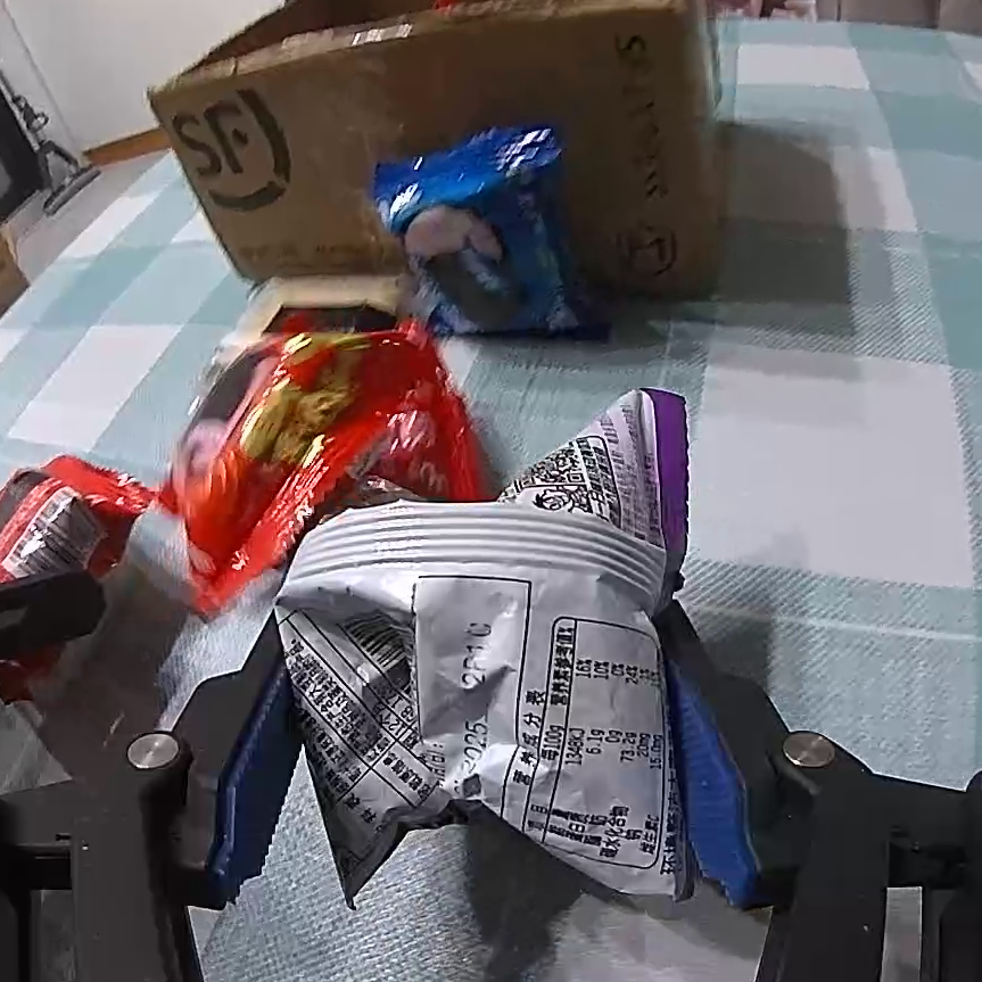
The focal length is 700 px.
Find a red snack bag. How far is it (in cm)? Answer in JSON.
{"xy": [68, 513], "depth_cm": 17.7}
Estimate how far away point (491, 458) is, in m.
0.214
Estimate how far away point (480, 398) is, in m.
0.232
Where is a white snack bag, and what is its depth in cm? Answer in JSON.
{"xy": [467, 652], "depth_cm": 9.3}
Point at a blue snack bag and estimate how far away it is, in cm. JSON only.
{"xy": [473, 215], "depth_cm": 20.4}
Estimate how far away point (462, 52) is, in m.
0.189
